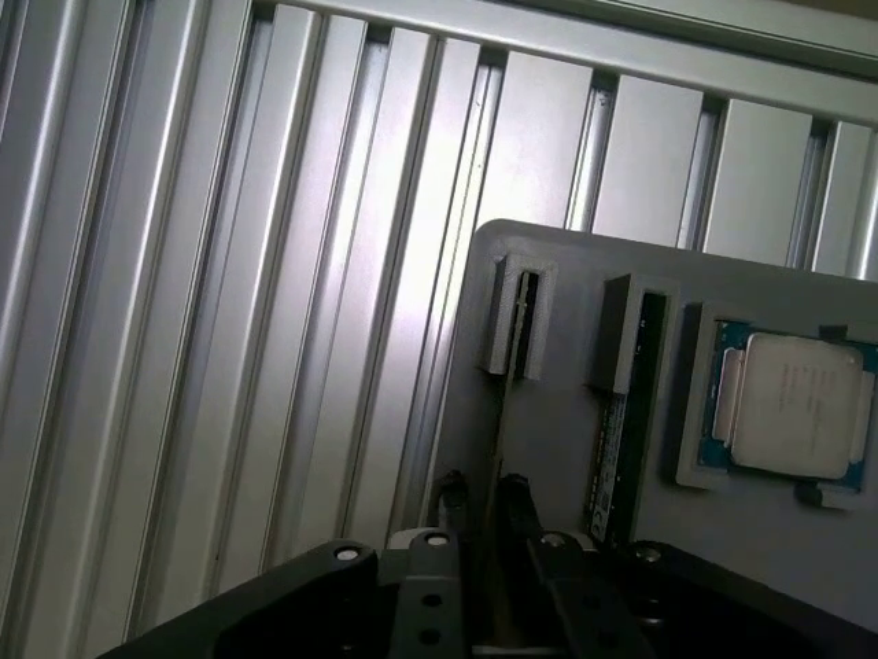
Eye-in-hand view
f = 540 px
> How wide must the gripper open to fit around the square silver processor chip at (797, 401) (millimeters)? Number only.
40
